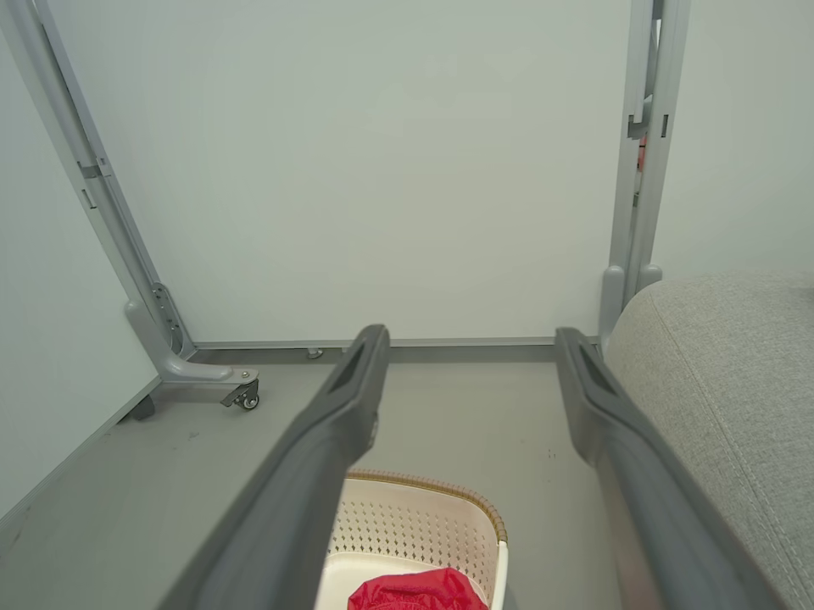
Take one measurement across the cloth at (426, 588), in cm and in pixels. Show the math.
Real size ≈ 12.5 cm
Endpoints: (359, 588), (472, 588)
Apparent size = 472 − 359 = 113 px
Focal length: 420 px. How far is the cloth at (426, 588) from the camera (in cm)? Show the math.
Distance from the camera = focal length × real size ÷ apparent size = 420 × 12.5 ÷ 113 = 46.5 cm
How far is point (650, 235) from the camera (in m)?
0.746
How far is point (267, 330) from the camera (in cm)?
92.5
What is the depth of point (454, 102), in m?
0.676
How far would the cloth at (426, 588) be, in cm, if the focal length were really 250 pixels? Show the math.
Distance from the camera = focal length × real size ÷ apparent size = 250 × 12.5 ÷ 113 = 27.7 cm
